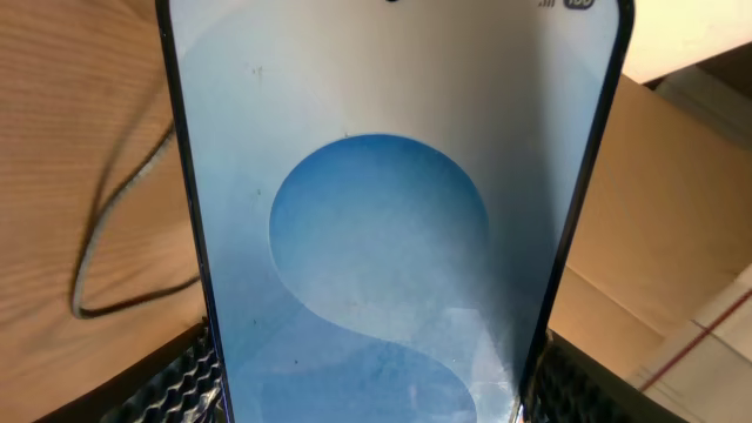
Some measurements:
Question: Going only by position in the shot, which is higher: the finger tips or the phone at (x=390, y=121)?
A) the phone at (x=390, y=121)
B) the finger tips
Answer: A)

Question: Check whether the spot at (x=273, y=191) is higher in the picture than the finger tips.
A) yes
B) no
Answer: A)

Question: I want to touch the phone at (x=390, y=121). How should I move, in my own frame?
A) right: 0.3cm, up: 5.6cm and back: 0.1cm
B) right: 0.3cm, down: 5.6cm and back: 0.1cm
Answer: A)

